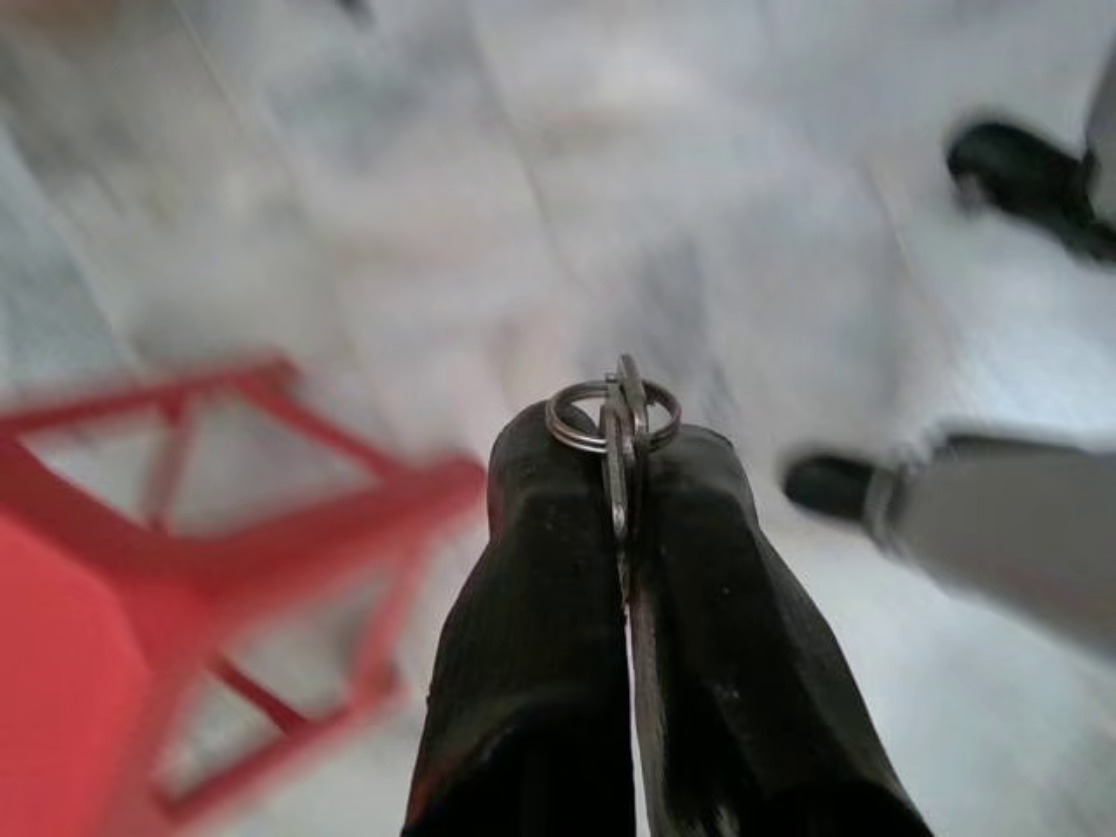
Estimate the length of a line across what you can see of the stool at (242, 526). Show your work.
Actual size ~ 43.8 cm
Opposite edges: (242, 367), (242, 797)
Size in pixels = 797 - 367 = 430 px
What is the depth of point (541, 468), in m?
0.08
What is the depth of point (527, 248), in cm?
76.5
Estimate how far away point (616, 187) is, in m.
0.73
